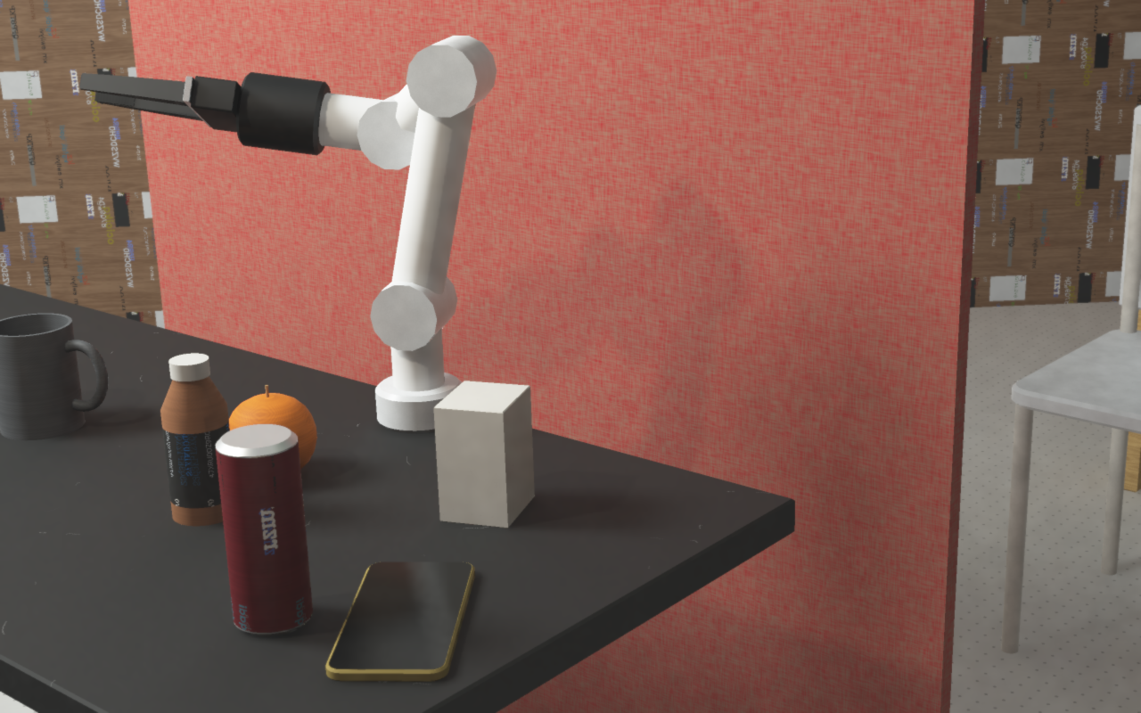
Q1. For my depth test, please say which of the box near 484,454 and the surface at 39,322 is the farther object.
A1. The surface at 39,322

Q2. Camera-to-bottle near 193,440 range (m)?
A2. About 1.21 m

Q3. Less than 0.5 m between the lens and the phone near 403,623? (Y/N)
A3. N

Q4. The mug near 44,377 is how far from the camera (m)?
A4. About 1.42 m

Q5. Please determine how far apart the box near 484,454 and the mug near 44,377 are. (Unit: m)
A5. About 0.46 m

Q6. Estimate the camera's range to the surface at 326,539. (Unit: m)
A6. About 1.20 m

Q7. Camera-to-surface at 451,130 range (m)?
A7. About 1.34 m

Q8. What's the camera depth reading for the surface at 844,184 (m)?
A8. About 1.44 m

